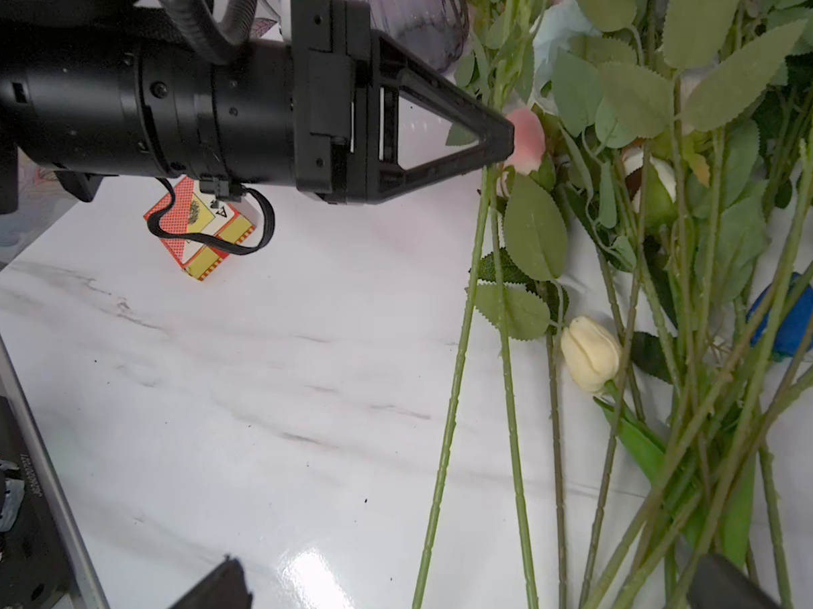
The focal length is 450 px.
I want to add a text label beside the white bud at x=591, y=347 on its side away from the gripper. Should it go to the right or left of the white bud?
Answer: Right.
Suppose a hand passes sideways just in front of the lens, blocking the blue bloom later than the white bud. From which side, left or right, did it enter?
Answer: Left.
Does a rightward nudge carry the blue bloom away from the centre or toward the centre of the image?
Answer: Away from the centre.
